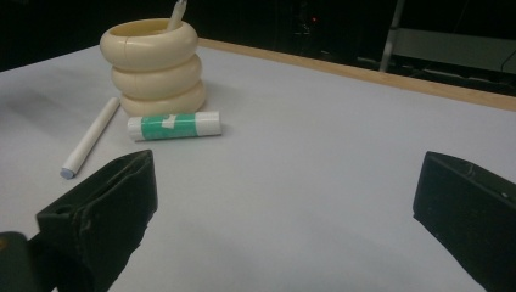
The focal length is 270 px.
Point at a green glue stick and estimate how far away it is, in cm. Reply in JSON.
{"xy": [173, 128], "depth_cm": 27.7}
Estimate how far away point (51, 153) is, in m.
0.276
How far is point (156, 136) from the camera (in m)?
0.280
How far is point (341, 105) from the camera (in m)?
0.337
